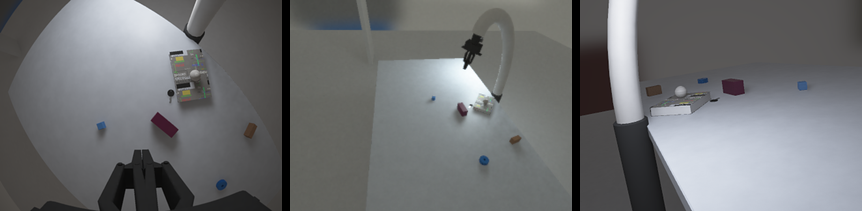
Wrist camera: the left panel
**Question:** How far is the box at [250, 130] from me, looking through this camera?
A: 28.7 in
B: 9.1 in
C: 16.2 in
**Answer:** C: 16.2 in

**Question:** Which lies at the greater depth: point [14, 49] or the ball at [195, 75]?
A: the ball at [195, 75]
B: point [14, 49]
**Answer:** B: point [14, 49]

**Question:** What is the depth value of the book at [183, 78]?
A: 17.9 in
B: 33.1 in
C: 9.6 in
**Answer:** A: 17.9 in

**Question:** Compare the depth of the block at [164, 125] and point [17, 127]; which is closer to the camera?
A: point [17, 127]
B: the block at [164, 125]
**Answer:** B: the block at [164, 125]

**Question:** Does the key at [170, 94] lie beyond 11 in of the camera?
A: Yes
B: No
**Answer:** A: Yes

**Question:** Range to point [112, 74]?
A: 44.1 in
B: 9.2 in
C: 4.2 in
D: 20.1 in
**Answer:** D: 20.1 in

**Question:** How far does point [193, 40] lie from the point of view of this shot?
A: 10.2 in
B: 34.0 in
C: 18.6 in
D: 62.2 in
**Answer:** C: 18.6 in

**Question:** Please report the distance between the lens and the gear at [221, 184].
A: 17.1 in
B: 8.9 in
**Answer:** A: 17.1 in

